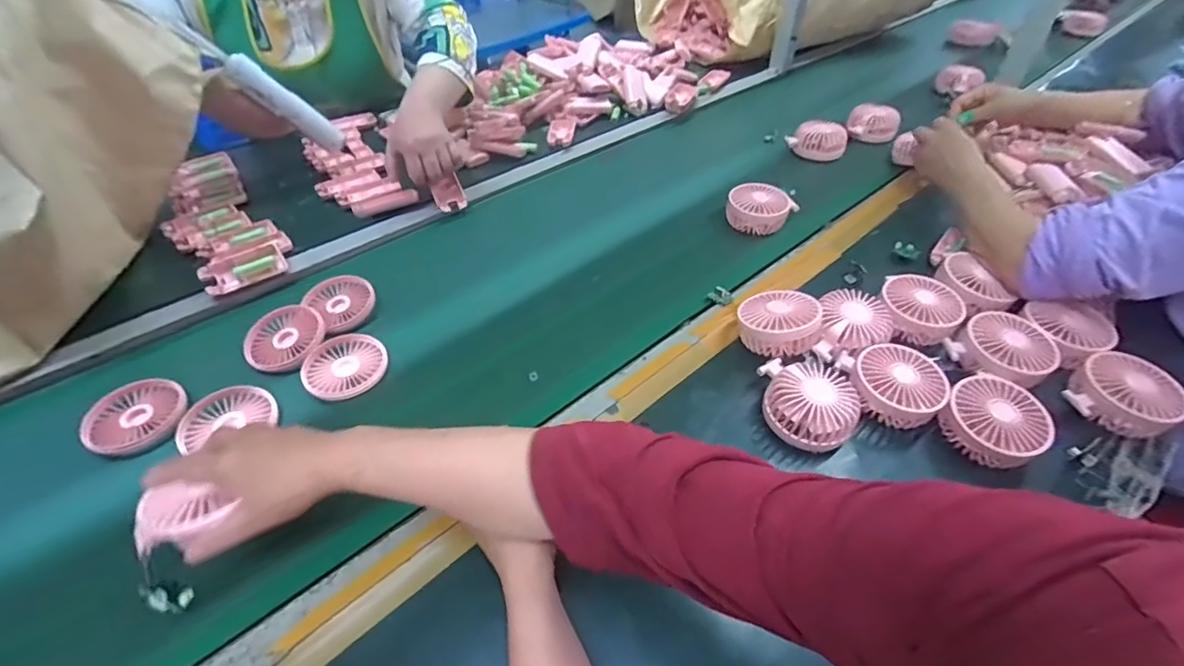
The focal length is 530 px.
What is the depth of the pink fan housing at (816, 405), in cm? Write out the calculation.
Endpoints: (762, 406), (862, 406)
Physical size: about 10.2 cm
Apparent size = 862 - 762 = 100 px
Depth = focal length * physical size / apparent size = 530 * 10.2 / 100 = 54.1 cm
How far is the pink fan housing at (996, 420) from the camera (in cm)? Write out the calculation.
Endpoints: (949, 396), (1050, 447)
Physical size: about 11.2 cm
Apparent size = sqrt((1050 - 949)^2 + (447 - 396)^2) = 113 px
Depth = focal length * physical size / apparent size = 530 * 11.2 / 113 = 52.5 cm
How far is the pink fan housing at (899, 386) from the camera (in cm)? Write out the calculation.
Endpoints: (854, 385), (950, 385)
Physical size: about 10.1 cm
Apparent size = 950 - 854 = 96 px
Depth = focal length * physical size / apparent size = 530 * 10.1 / 96 = 55.8 cm
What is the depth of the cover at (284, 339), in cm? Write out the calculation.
Endpoints: (244, 339), (323, 338)
Physical size: about 9.4 cm
Apparent size = sqrt((323 - 244)^2 + (339 - 338)^2) = 79 px
Depth = focal length * physical size / apparent size = 530 * 9.4 / 79 = 63.1 cm
